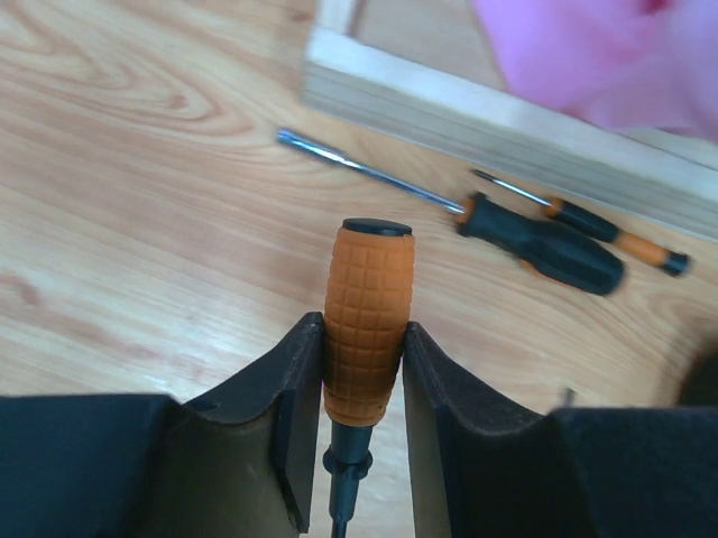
Input: please estimate depth for point [700, 257]
I need it in mm. Digits only.
Output: 273
Input: Does point [48, 303] or point [527, 294] sit farther from the camera?
Output: point [527, 294]
Input: What is the distance between the camera and point [206, 55] in mm? Digits only.
Output: 218
